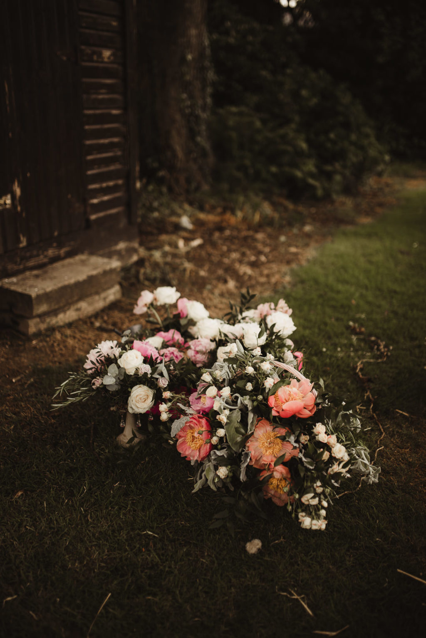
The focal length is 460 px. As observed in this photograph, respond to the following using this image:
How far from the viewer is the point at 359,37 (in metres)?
12.3

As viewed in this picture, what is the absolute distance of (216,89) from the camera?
1012cm

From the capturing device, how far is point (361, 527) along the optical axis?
2043 millimetres

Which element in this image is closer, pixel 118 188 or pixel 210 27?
pixel 118 188

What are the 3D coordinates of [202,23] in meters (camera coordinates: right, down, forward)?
(-0.15, -4.40, 6.81)

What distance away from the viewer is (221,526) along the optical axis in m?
2.04

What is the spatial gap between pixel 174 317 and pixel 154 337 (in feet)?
1.15

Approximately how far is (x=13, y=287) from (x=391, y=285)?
12.0 feet

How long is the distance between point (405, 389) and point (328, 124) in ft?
22.9

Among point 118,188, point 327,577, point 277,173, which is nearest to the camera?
point 327,577

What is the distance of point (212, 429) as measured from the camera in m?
2.10

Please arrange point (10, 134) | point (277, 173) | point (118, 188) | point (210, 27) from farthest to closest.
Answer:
point (210, 27) → point (277, 173) → point (118, 188) → point (10, 134)

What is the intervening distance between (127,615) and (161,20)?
23.5 ft

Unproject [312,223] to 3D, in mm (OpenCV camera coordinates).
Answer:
(1570, -1518, 7254)

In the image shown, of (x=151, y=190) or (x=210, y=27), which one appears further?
(x=210, y=27)

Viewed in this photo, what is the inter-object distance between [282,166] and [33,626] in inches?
304

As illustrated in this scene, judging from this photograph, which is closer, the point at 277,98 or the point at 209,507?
the point at 209,507

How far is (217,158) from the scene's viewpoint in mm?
8203

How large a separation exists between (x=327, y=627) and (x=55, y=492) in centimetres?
130

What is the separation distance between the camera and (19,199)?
3518mm

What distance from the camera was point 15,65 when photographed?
129 inches

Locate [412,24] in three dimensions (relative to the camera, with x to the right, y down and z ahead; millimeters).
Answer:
(5016, -7386, 11500)

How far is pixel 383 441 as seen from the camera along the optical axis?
2.59m
